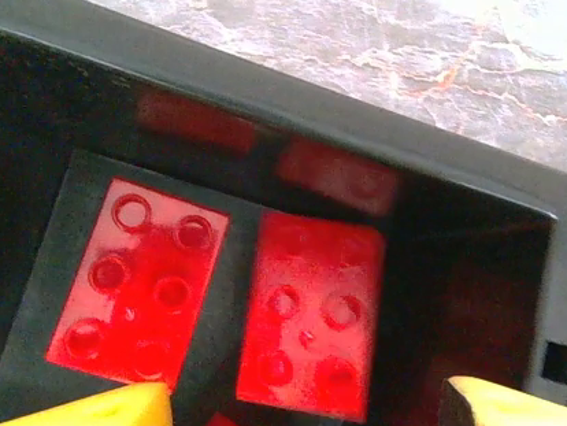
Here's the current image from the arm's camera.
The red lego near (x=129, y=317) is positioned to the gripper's left.
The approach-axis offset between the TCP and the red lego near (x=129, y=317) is 1.5 inches.
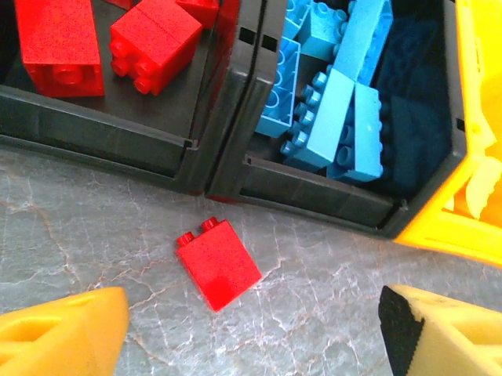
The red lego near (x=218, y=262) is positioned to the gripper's left.
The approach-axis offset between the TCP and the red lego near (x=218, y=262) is 2.4 inches.
